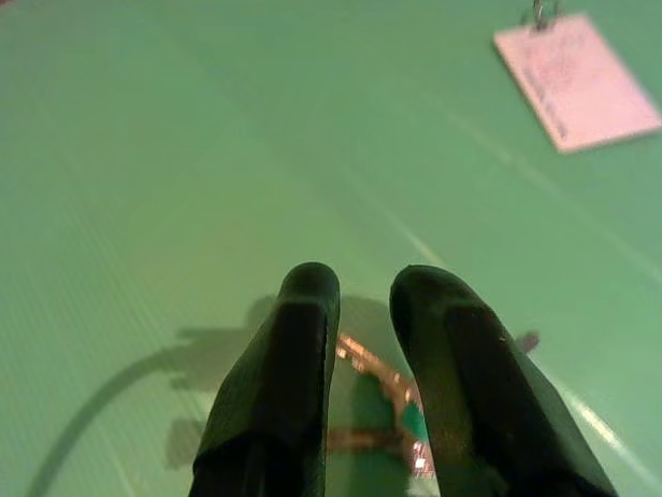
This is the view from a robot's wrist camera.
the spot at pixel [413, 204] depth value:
7.5 in
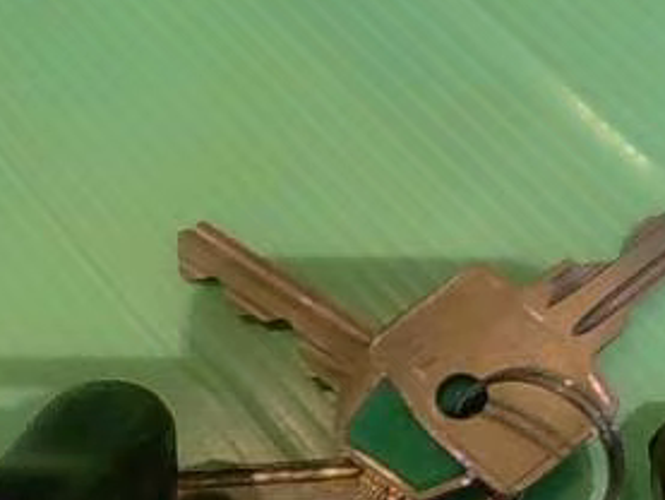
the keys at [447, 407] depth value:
4.3 in
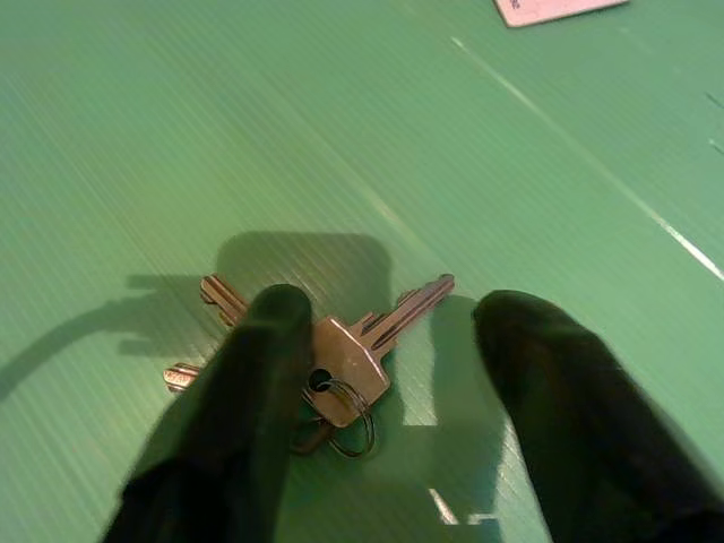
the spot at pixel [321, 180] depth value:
5.6 in
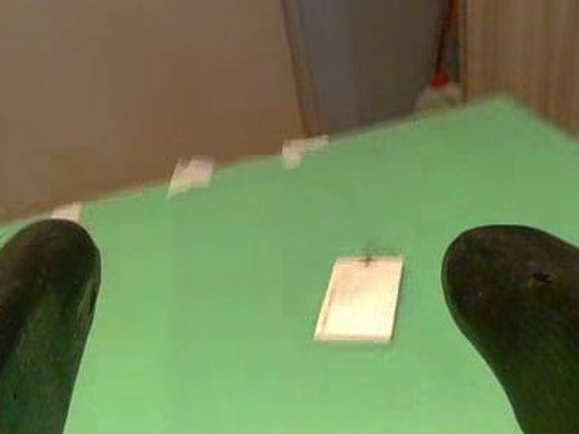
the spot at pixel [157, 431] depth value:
13.0 in
